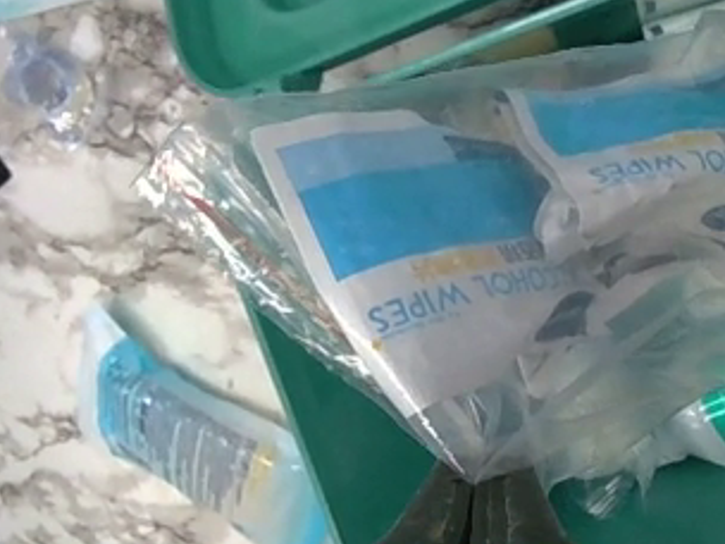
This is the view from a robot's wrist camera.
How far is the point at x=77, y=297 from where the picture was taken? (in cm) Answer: 54.2 centimetres
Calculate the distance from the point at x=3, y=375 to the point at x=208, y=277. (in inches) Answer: 8.0 inches
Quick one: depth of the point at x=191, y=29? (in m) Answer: 0.284 metres
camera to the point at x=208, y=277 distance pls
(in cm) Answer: 47.7 centimetres
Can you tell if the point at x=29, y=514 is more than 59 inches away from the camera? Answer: No
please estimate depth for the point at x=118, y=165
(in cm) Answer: 49.2 centimetres
